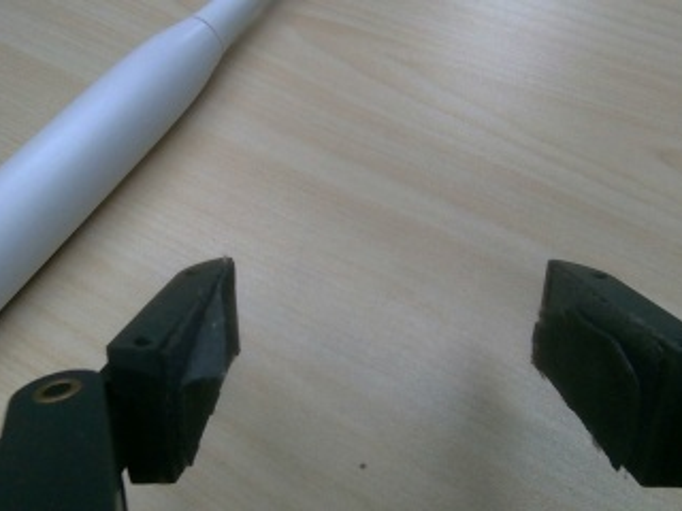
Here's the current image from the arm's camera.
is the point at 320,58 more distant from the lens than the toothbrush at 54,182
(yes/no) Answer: Yes
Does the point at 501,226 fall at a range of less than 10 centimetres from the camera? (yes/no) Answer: No
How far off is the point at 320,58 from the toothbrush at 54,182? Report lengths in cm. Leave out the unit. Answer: 10.3
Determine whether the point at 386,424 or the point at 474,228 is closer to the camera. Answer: point at 386,424
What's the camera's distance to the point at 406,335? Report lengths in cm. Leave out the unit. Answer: 13.2
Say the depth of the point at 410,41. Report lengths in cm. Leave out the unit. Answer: 18.4
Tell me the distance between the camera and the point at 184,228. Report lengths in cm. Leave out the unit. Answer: 14.6
